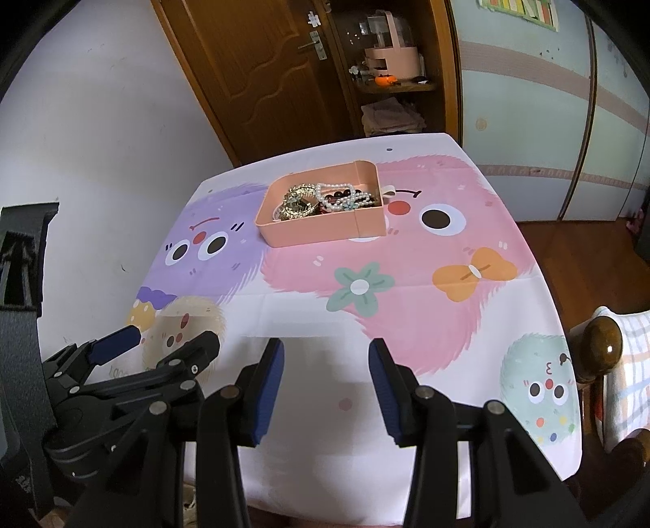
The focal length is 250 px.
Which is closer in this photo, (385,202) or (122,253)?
(385,202)

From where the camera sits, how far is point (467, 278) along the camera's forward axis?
25.2 cm

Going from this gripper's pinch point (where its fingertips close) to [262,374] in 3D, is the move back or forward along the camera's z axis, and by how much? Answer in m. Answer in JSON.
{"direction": "back", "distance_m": 0.042}

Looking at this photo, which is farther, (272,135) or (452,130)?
(272,135)

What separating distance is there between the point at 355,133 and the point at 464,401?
155.0cm

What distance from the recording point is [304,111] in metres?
1.265

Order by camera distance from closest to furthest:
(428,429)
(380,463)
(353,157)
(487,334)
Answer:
(428,429), (380,463), (487,334), (353,157)

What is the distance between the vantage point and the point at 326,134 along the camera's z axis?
1.402 metres

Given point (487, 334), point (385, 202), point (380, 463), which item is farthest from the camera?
point (385, 202)

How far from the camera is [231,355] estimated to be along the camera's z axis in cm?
26.9

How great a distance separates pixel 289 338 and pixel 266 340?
28 mm

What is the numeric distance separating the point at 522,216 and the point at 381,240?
4.040 feet

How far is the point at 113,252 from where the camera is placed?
696 millimetres

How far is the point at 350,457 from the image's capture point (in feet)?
0.579

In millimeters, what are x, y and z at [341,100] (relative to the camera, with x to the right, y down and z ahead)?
(94, -1066, 1202)

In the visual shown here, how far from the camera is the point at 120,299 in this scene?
717 millimetres

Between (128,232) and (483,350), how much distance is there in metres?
1.155

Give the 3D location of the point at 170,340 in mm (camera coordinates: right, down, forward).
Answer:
(-227, 89, 306)

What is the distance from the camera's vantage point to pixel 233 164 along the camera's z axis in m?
1.557

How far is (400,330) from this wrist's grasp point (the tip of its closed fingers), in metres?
0.133

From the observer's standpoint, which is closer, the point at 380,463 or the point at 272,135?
the point at 380,463

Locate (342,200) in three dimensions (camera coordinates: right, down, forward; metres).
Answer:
(0.026, -0.121, 0.367)

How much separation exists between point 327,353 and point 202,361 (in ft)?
0.462

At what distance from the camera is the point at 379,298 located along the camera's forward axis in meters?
0.268

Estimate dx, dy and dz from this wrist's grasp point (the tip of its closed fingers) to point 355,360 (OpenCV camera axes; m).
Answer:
(0.028, 0.042, 0.104)

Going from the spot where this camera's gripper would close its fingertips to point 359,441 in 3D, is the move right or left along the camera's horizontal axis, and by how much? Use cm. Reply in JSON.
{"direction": "right", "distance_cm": 2.8}

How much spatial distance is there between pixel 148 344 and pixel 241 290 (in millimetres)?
190
